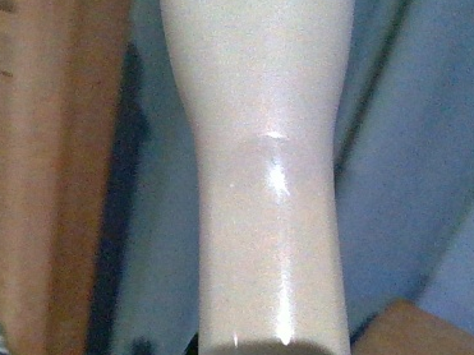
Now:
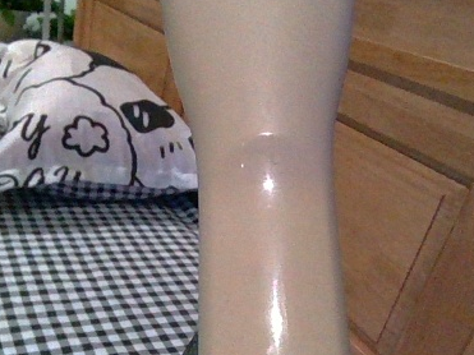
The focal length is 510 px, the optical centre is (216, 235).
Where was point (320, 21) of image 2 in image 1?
[325, 25]
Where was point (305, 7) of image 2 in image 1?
[311, 11]
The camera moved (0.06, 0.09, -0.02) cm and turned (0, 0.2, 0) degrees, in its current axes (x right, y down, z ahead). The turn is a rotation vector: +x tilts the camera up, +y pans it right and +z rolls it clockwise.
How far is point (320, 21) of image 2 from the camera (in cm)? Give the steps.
Same point in image 1: (325, 25)
Lens distortion: small
Corrected for the turn = (325, 25) rotated by (0, -0.2, 0) degrees = (323, 25)
Parallax in y = 25 - 21 = 4 px, too small to triangulate
Estimated depth ≈ 9.1 cm
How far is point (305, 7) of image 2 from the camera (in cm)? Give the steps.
Same point in image 1: (311, 11)
Lens distortion: small
Corrected for the turn = (311, 11) rotated by (0, -0.2, 0) degrees = (309, 11)
Parallax in x = 309 - 305 = 4 px, too small to triangulate
Estimated depth ≈ 9.0 cm
